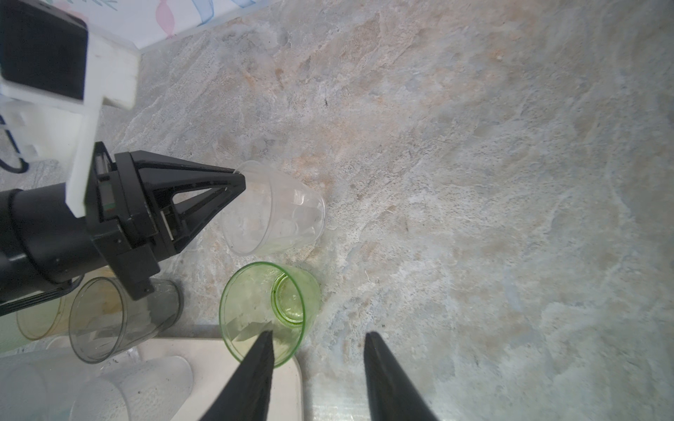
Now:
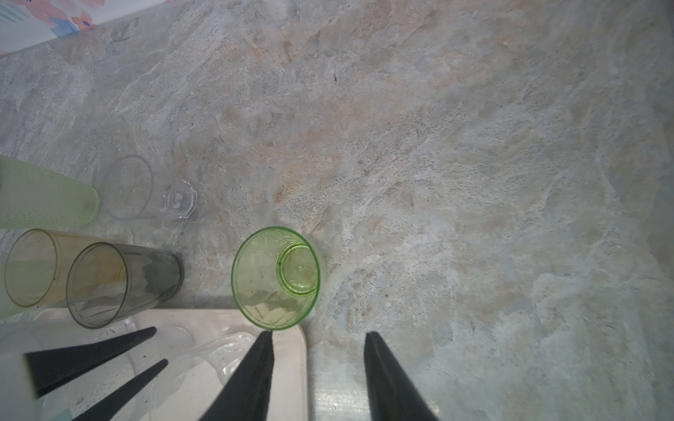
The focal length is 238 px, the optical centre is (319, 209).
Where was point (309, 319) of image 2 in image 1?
[304, 350]
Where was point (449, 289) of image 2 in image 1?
[449, 320]
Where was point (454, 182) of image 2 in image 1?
[450, 204]
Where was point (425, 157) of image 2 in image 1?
[419, 179]
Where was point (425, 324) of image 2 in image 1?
[424, 357]
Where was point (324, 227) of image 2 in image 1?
[318, 254]
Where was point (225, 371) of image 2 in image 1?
hidden
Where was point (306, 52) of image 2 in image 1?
[297, 78]
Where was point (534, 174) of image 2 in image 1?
[536, 194]
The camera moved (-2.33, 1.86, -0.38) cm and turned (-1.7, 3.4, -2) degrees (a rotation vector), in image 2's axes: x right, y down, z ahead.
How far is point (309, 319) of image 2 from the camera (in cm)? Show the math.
Same point in image 1: (304, 350)
Lens distortion: small, but non-square pixels can throw off triangulation
Depth ≈ 25.2 cm
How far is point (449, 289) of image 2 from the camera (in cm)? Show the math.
Same point in image 1: (449, 320)
Lens distortion: small, but non-square pixels can throw off triangulation
Depth ≈ 22.6 cm
